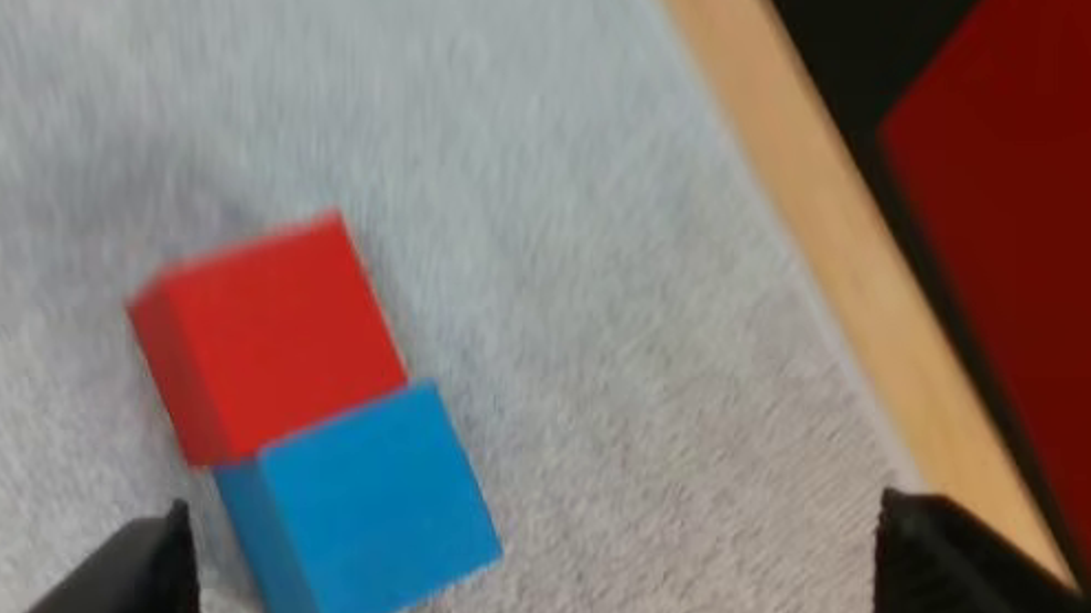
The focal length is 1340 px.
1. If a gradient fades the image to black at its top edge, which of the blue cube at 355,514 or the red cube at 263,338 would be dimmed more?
the red cube
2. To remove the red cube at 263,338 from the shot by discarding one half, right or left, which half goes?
left
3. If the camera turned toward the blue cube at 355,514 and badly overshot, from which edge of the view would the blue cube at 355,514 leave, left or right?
right
